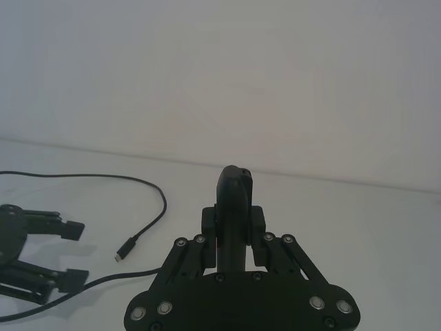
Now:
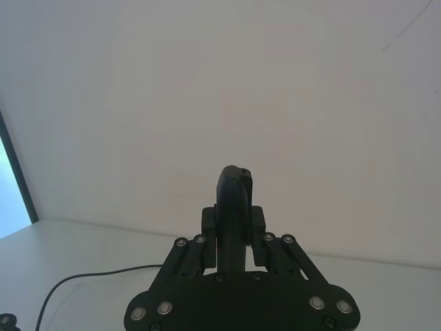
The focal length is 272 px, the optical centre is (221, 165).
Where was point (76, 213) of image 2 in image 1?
[7, 127]
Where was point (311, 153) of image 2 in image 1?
[265, 69]
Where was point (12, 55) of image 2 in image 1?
out of view
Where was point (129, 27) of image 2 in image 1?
out of view
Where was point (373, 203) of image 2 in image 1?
[314, 123]
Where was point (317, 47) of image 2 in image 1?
out of view
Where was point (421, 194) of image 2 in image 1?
[355, 116]
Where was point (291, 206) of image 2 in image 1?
[241, 124]
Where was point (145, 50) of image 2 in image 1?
out of view
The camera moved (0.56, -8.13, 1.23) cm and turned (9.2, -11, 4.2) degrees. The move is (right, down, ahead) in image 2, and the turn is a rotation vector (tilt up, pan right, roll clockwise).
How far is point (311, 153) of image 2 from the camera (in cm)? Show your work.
In image 1: (265, 69)
Lens distortion: small
Without the rotation = (265, 69) rotated by (-9.2, 11, -4.2) degrees = (312, 108)
Parallax in y = 108 - 153 = -45 px
Pixels from centre = 108 - 165 = -57 px
Depth = (focal length * move down - pixels from centre * move ahead) / parallax = (272 * (-8.13) - (-57) * 1.23) / (-45) = (-2211.36 - (-70.11)) / (-45) = -2141.25 / (-45) = 47.6 cm
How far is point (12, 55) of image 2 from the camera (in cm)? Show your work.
In image 1: out of view, so can't triangulate
Depth: about 64.6 cm
